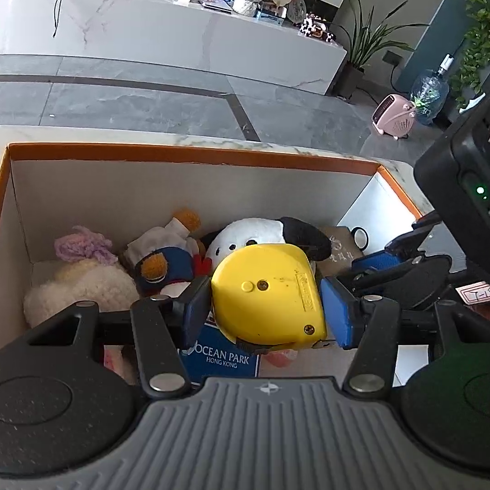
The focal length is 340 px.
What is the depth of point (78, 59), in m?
1.229
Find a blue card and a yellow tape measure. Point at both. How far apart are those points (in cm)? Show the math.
Blue card: at (221, 357), depth ≈ 17.4 cm
Yellow tape measure: at (267, 294), depth ≈ 13.8 cm
Difference in the image plane ≈ 5.4 cm
Depth difference = 17.4 - 13.8 = 3.6 cm
Straight-line distance = √(difference in the image plane² + depth difference²) = √(5.4² + 3.6²) = 6.5 cm
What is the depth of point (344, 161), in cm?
27.7
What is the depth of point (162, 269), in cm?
19.5
